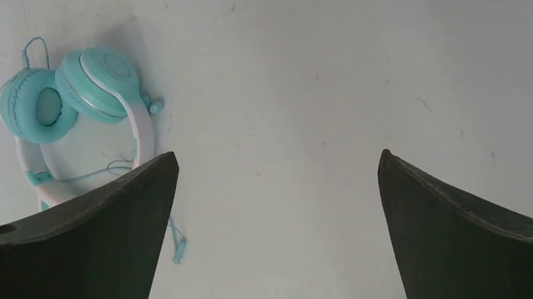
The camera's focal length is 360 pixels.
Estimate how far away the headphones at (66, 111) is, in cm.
40.2
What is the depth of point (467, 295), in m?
0.080
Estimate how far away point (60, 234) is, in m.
0.071
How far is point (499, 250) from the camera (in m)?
0.068
